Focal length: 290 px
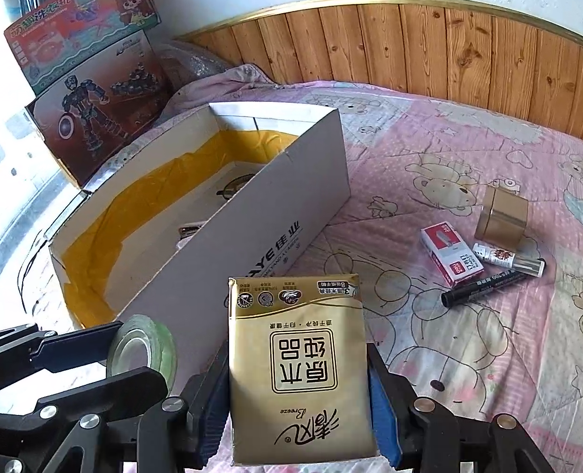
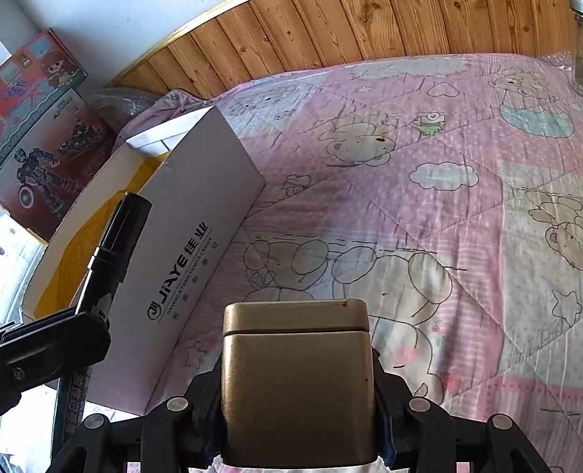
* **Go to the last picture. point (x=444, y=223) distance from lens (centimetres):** 22
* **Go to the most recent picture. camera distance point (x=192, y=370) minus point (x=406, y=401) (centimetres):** 16
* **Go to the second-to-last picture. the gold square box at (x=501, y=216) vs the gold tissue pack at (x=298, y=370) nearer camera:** gold tissue pack
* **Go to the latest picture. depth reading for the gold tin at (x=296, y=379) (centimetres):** 7
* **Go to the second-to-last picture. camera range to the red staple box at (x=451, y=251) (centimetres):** 25
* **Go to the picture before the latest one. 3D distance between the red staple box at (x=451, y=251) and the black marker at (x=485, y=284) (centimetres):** 5
